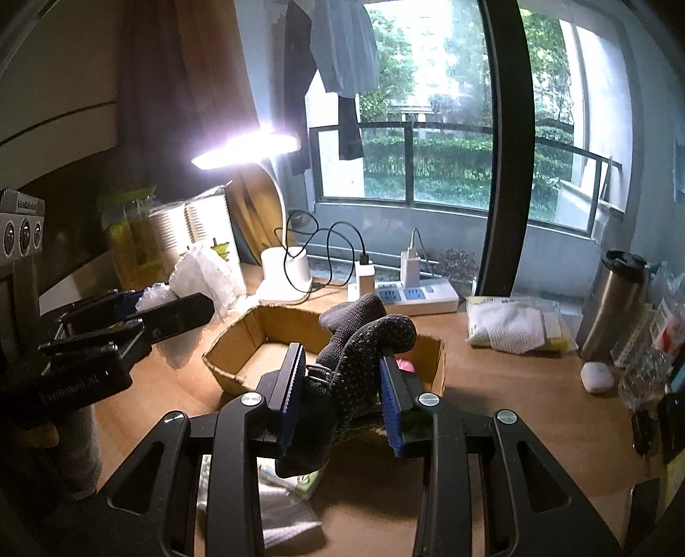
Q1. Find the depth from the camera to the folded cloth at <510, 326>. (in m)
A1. 0.324 m

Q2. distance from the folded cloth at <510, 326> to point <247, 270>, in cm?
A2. 54.8 cm

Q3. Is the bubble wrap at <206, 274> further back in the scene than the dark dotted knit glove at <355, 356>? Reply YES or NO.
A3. YES

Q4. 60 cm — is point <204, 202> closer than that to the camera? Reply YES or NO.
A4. YES

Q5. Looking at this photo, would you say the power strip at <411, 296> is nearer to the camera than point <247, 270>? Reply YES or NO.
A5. YES

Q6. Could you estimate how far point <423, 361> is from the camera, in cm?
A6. 29.4 cm

